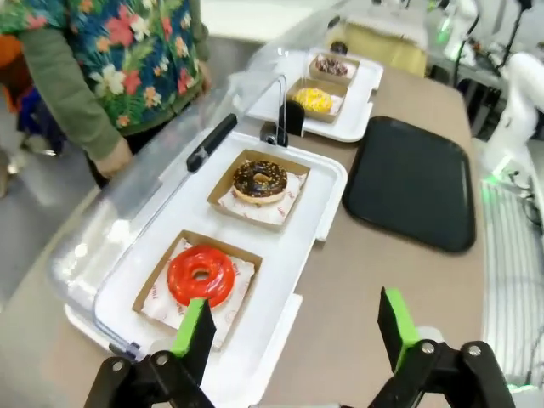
more distant: point (439, 70) or point (524, 116): Point (439, 70)
camera-to-black tray distance: 22.7 inches
spatial distance point (82, 182) to point (438, 121): 76.5 inches
the table at (365, 280) observed depth: 17.5 inches
chocolate sprinkled donut position in the image: (260, 179)
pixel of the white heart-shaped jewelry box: No white heart-shaped jewelry box in view
Euclidean the red-glazed donut at (201, 274)–point (432, 355): 14.9 inches
